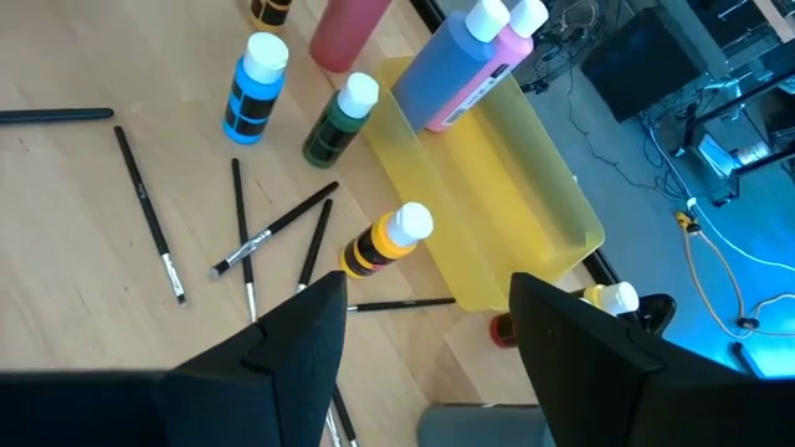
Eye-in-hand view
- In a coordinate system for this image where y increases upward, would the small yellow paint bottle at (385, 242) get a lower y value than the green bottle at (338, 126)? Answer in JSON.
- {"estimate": "yes"}
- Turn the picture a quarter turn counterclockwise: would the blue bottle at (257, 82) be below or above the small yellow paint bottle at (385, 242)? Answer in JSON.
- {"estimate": "below"}
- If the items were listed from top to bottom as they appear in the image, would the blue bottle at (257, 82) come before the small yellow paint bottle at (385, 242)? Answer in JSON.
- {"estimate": "yes"}
